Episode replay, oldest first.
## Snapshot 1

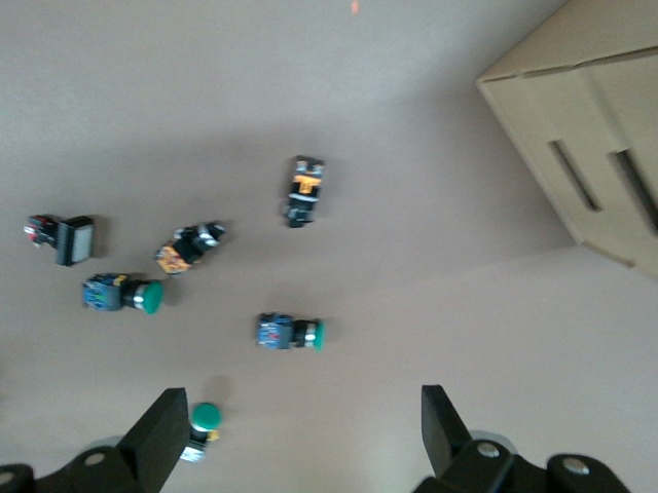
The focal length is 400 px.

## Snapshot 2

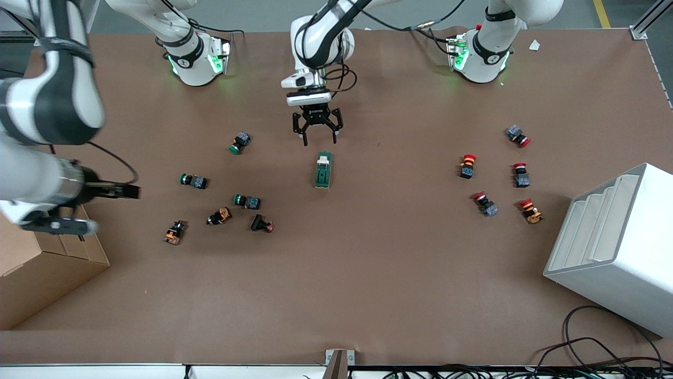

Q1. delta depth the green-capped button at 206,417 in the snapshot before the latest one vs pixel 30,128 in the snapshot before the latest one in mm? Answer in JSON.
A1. {"estimate_mm": 103}

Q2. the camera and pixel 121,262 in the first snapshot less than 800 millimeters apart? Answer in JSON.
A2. {"estimate": true}

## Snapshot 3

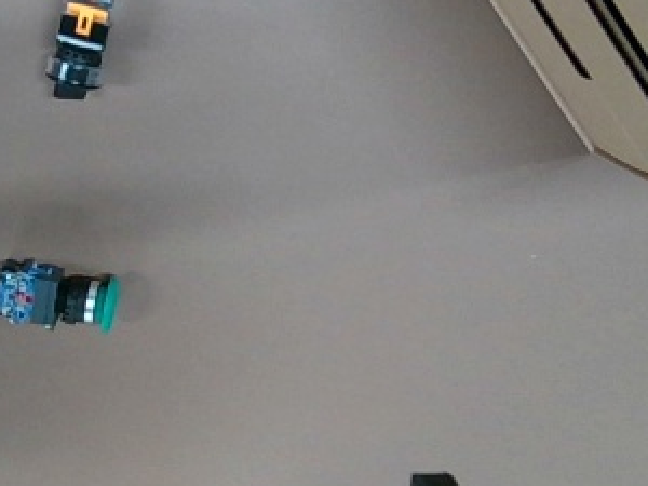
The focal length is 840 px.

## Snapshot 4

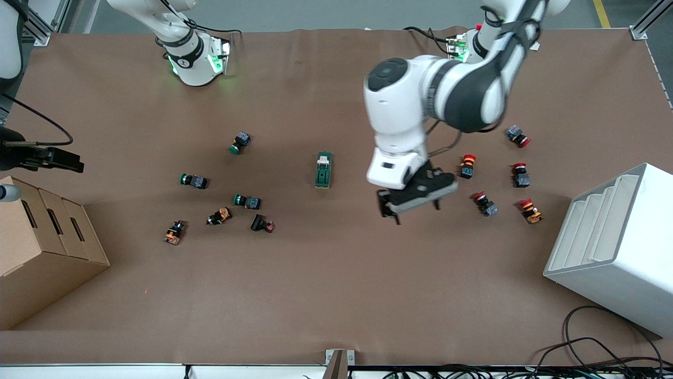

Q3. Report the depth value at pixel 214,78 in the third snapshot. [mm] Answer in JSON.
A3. {"estimate_mm": 528}

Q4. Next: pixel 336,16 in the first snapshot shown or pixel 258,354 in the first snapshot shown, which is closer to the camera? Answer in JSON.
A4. {"estimate": "pixel 336,16 in the first snapshot shown"}

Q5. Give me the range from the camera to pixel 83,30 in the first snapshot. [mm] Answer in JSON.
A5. {"estimate_mm": 382}

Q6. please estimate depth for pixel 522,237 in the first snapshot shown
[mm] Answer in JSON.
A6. {"estimate_mm": 480}

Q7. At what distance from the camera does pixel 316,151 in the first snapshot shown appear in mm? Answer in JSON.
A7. {"estimate_mm": 432}

